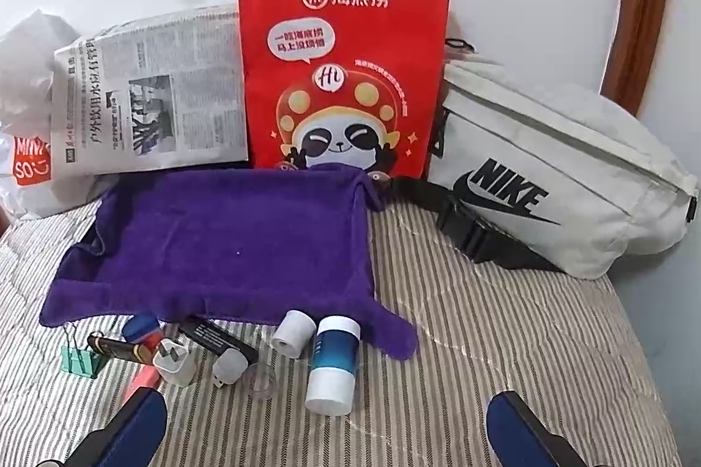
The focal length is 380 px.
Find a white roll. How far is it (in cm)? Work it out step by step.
Location: (292, 333)
Endpoints: (280, 354), (306, 314)
Size in pixels = sqrt((306 - 280)^2 + (354 - 314)^2) = 48 px
True size: about 4.2 cm
Distance from the camera = focal length * true size / size in pixels = 380 * 4.2 / 48 = 33.2 cm
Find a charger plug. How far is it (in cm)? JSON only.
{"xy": [176, 360], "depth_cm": 28.6}
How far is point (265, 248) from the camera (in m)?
0.408
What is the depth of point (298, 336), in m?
0.308
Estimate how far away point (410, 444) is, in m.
0.269
